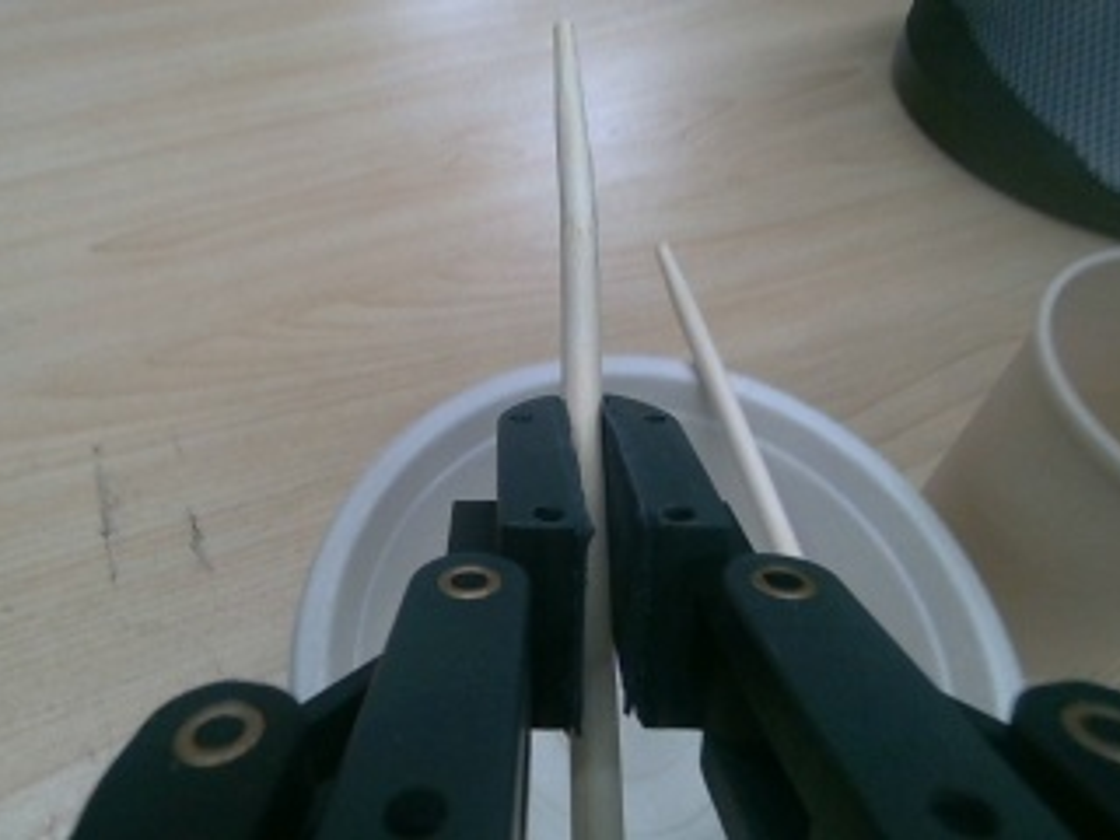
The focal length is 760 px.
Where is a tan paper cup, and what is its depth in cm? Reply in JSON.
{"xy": [1090, 481], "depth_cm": 13.0}
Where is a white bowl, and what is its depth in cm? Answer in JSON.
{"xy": [873, 533], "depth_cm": 16.4}
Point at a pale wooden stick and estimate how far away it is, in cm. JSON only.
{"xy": [733, 421], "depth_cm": 16.5}
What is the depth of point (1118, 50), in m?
0.257
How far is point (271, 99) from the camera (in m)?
0.302
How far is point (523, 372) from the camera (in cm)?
17.3
